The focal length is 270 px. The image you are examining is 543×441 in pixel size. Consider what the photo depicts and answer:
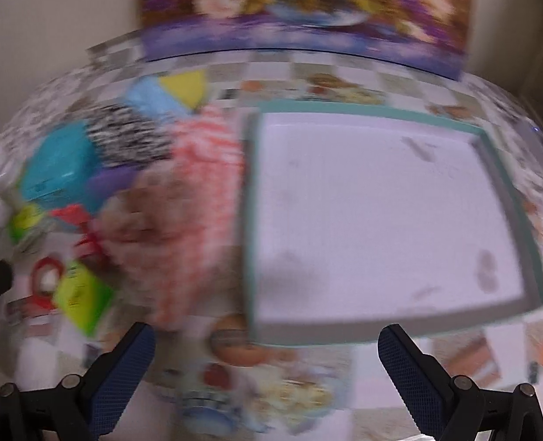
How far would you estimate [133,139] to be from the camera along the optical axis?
0.202 meters

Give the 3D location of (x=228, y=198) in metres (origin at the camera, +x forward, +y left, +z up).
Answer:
(0.230, 0.037, 0.019)

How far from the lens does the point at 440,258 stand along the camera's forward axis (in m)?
0.204

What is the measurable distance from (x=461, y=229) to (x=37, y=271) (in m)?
0.438

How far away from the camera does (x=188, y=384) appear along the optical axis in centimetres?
16.5

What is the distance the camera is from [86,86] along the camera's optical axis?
40.5cm

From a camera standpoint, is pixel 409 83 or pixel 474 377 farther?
pixel 409 83

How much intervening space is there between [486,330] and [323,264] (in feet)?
0.566

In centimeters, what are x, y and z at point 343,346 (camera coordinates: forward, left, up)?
(17.7, -5.4, -9.2)

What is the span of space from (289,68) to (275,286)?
0.319 m

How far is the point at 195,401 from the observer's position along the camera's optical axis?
0.521 feet

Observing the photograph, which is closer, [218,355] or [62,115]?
[218,355]

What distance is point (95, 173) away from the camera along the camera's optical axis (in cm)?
19.5

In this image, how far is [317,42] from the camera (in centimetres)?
37.4

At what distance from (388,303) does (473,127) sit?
262mm

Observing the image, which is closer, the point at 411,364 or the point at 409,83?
the point at 411,364

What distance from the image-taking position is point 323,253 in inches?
8.31

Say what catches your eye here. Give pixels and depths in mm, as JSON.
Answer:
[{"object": "pink-and-white zigzag cloth", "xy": [202, 182], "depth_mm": 232}, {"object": "black-and-white spotted scrunchie", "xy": [128, 139], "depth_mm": 196}, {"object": "blue cloth", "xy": [155, 99], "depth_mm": 264}, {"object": "yellow sponge", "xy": [187, 86], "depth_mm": 294}, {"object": "teal-rimmed white tray", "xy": [382, 217], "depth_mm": 225}]
